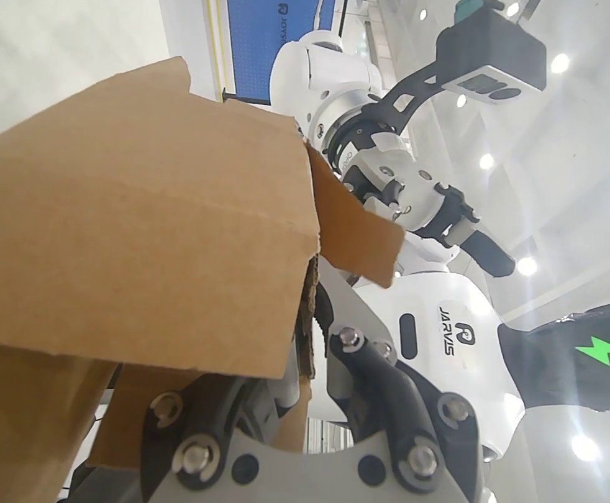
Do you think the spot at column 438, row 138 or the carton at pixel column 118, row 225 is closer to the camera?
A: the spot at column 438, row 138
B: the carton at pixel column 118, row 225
B
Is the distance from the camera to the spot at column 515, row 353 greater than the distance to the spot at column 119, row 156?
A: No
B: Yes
B
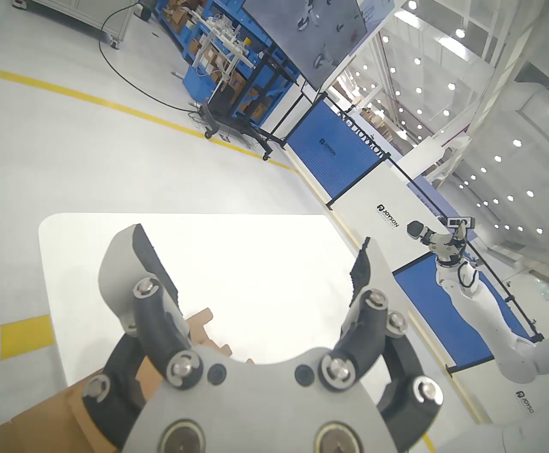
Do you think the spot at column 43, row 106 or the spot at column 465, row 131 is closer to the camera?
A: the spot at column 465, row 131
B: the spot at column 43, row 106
B
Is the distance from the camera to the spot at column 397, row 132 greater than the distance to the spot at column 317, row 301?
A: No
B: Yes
B
